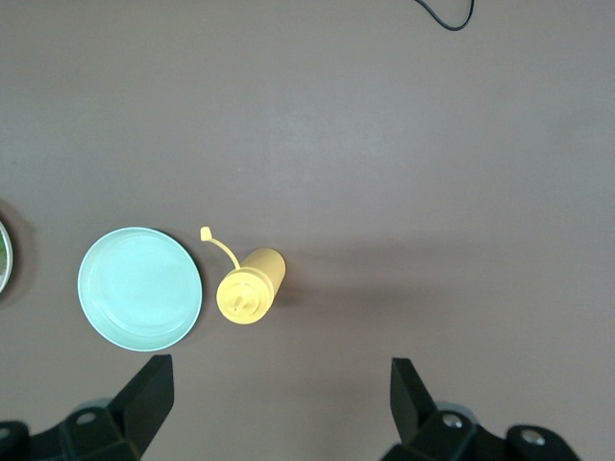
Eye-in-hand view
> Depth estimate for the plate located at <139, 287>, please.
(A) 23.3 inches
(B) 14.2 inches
A
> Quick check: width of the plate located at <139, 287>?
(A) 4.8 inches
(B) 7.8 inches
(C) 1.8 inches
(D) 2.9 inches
B
